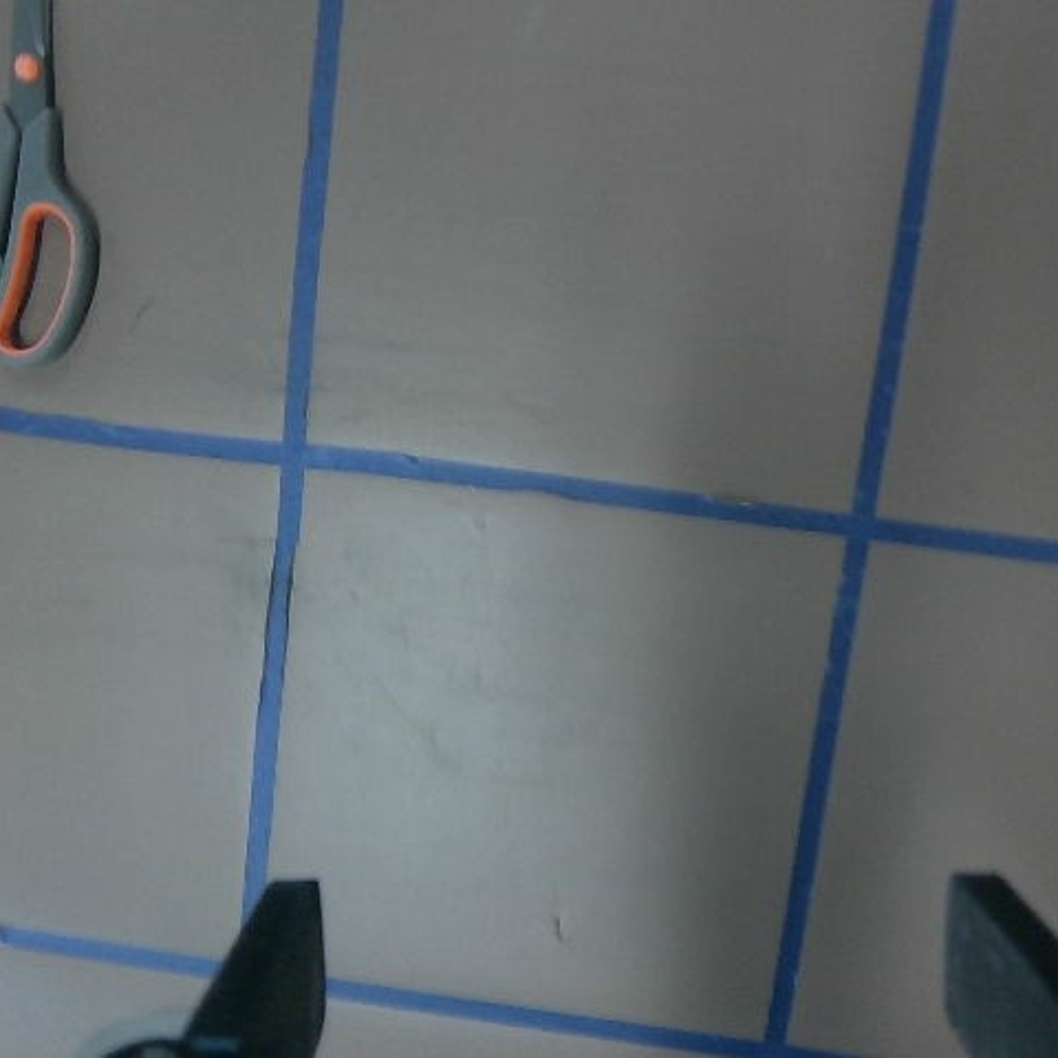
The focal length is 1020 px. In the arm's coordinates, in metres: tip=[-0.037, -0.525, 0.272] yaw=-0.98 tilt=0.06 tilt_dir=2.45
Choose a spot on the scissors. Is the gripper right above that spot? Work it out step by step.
Scissors: at (20, 192)
Where the gripper would land: (616, 586)
Gap right in the image ≈ -0.247 m
Gap up in the image ≈ 0.168 m
Image right, in the arm's axes = (cos(yaw), sin(yaw)) = (cos(-0.98), sin(-0.98)) = (0.557, -0.830)
Image up, in the arm's axes = (-sin(yaw), cos(yaw)) = (0.830, 0.557)
Move = gap right · image right + gap up · image up = -0.247 · (0.557, -0.830) + 0.168 · (0.830, 0.557) = (0.002, 0.299) m
New position = tip + move = (-0.037, -0.525) + (0.002, 0.299) = (-0.035, -0.226) m
Distance to move = √(0.002² + 0.299²) = 0.299 m
Lined up (within 0.02 m)? 0.299 ≥ 0.02, so no
